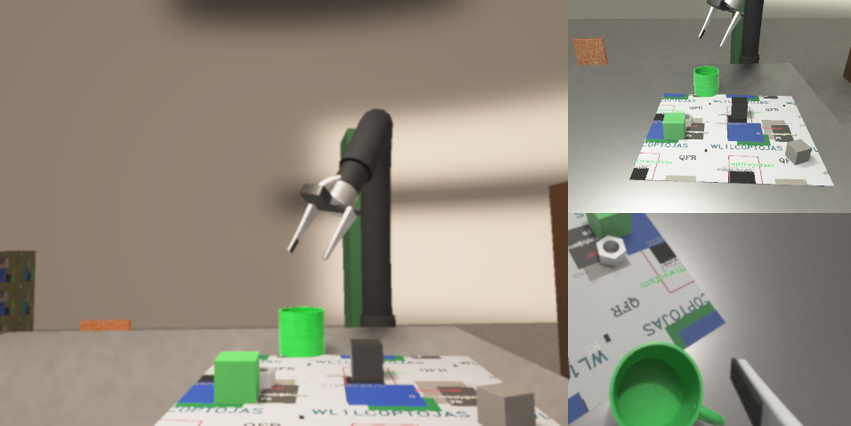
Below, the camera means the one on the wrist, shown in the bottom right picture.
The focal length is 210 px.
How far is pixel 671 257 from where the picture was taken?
1.091ft

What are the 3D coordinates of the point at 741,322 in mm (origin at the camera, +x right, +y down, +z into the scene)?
(44, 2, 336)

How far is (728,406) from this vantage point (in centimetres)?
28.5

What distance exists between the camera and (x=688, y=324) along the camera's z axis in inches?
11.88

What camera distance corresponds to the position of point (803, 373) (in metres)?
0.34

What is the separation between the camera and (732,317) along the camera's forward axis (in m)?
0.33

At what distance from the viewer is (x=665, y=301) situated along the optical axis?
30.2 cm

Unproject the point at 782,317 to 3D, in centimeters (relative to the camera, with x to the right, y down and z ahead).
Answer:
(11.3, -0.7, 36.6)

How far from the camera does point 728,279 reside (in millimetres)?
358

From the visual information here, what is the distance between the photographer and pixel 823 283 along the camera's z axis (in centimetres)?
42.8

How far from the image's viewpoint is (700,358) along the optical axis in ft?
0.96
